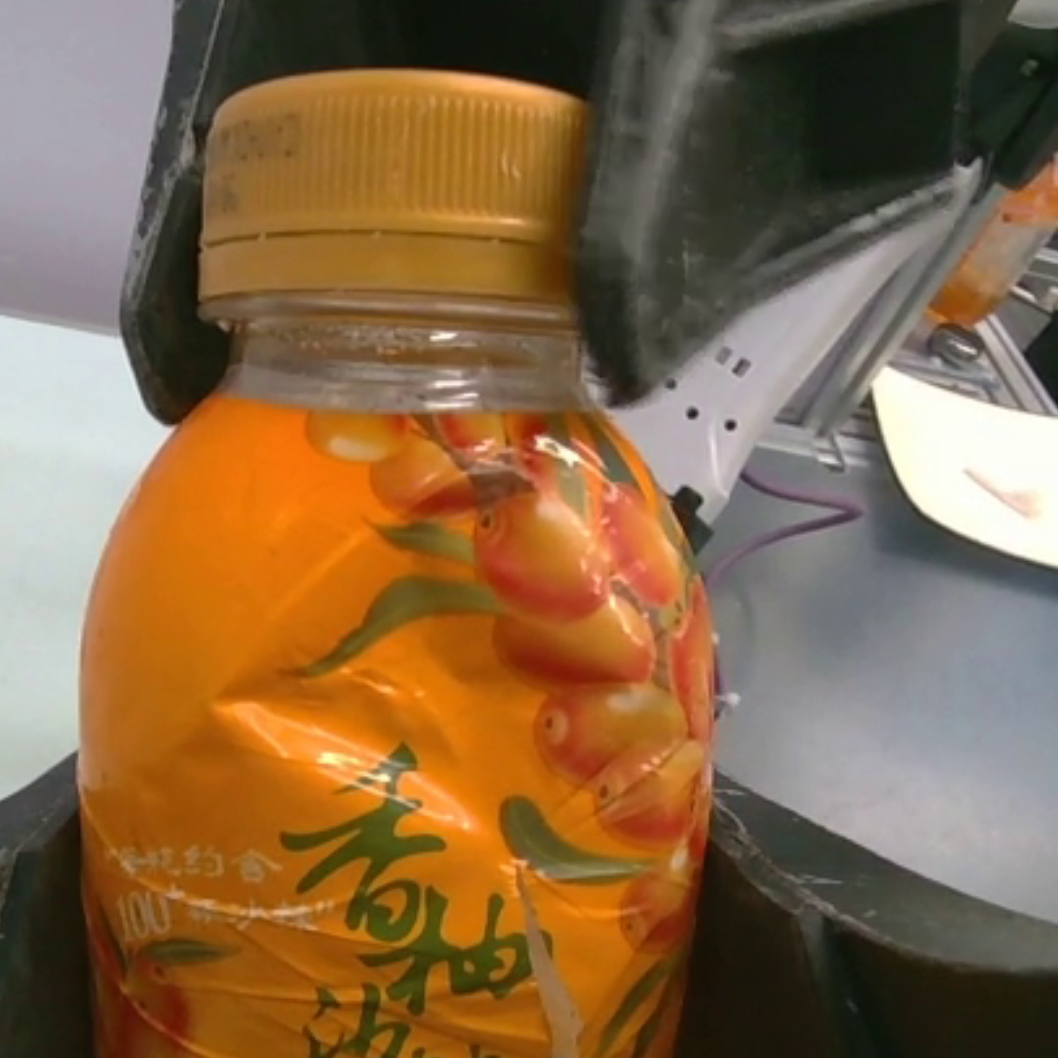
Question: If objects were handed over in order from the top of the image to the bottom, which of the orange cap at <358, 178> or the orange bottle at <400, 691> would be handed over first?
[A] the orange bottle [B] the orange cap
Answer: [B]

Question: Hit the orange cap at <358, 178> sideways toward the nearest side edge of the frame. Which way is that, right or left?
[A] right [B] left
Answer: [B]

